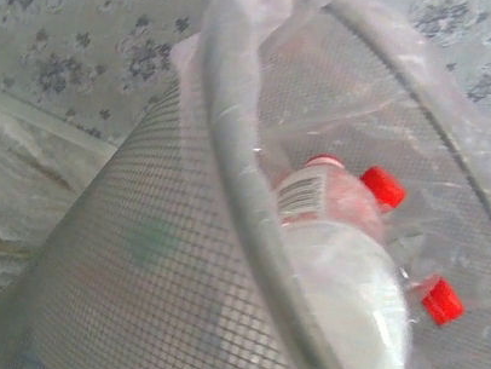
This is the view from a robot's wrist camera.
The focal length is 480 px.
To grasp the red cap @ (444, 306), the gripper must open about 2.0 cm.
